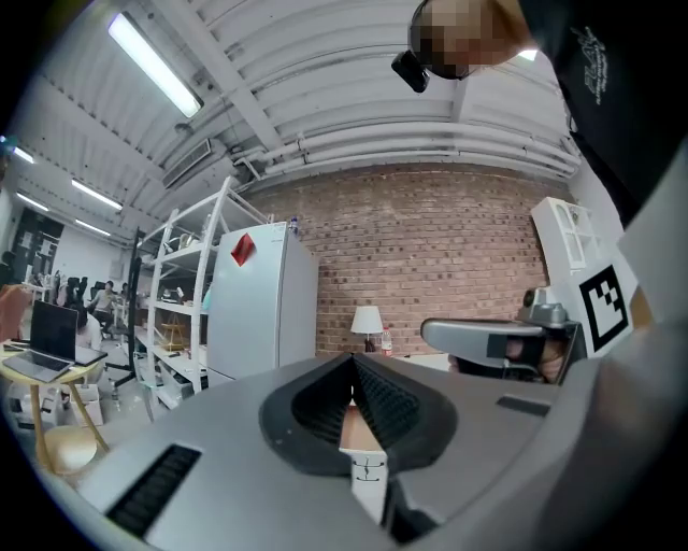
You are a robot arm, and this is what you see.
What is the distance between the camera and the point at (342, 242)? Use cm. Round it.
About 137 centimeters
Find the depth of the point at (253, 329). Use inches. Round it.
About 27 inches
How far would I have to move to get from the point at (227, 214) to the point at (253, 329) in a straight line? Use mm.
About 1085 millimeters
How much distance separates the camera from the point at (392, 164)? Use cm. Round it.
About 146 centimeters
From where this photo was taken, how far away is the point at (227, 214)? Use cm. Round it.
About 116 centimeters
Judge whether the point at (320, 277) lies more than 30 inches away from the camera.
Yes
